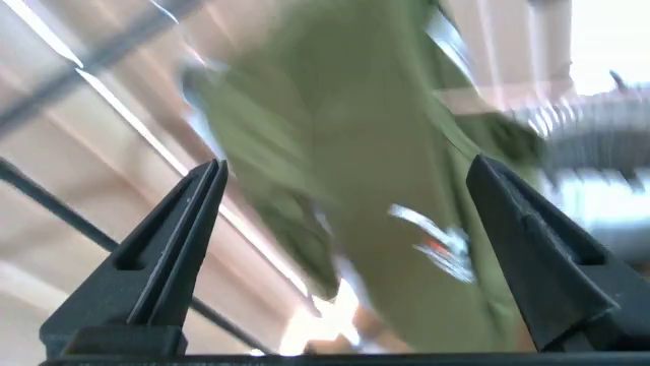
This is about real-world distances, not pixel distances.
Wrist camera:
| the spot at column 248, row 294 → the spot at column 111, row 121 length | 66.5 cm. |
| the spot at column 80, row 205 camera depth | 69.9 cm. |
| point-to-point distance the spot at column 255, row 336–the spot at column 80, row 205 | 71.0 cm. |
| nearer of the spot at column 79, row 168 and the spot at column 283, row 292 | The spot at column 79, row 168. |
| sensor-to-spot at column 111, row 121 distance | 64.7 cm. |
